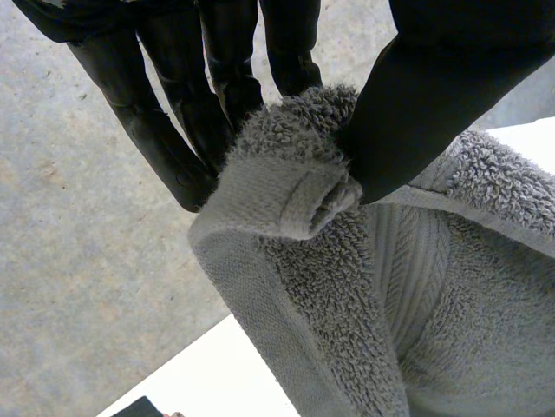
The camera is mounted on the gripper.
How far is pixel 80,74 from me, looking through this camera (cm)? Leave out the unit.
57.6
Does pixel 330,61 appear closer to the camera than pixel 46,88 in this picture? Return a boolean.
False
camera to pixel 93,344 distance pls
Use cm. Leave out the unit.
61.6
